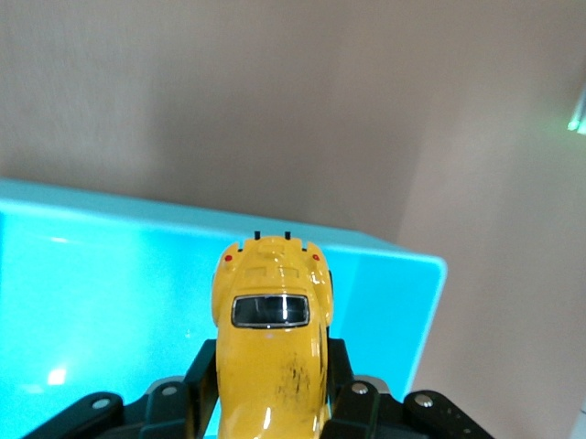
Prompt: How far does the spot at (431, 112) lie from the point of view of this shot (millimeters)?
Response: 337 mm.

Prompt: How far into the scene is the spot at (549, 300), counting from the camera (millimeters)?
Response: 473 mm.

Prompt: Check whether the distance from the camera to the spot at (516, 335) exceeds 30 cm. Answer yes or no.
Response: Yes.

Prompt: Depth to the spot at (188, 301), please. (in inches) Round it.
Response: 11 in.

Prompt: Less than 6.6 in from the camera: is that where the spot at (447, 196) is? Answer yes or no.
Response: No.

